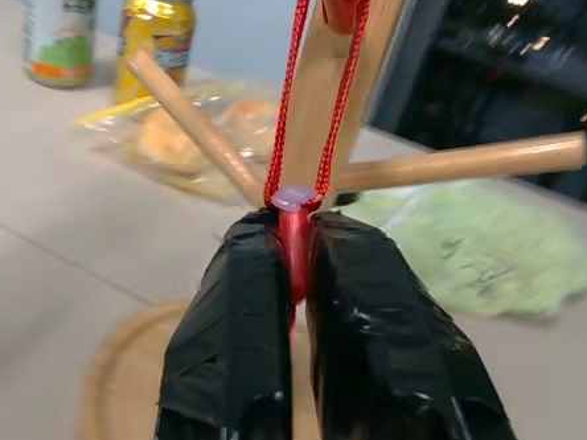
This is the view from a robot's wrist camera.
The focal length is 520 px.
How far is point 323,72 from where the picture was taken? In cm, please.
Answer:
Approximately 13.1 cm.
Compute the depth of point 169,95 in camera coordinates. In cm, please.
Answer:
It's roughly 16.4 cm from the lens.
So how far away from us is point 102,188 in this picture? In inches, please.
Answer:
It's about 14.7 in away.
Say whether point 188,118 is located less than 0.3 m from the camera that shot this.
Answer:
Yes.
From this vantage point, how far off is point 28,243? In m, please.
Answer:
It's about 0.300 m away.
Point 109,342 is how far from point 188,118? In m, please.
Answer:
Looks like 0.137 m.
